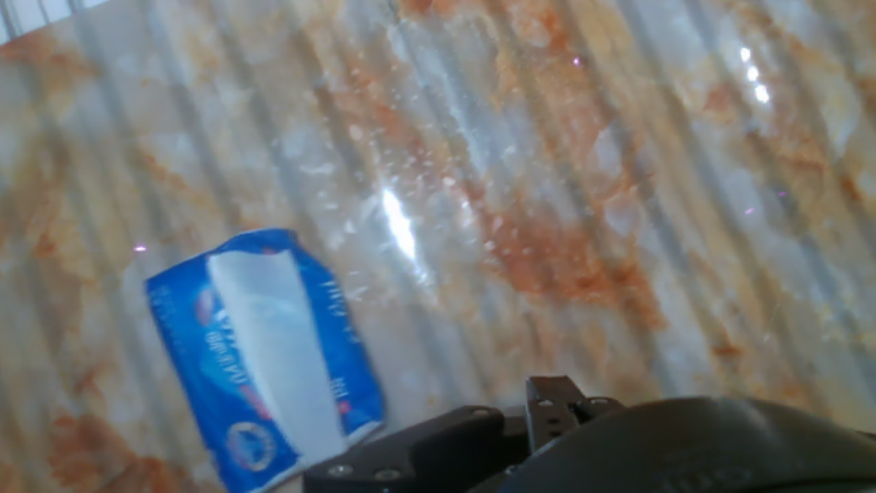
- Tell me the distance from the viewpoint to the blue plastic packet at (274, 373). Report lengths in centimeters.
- 34.9 cm
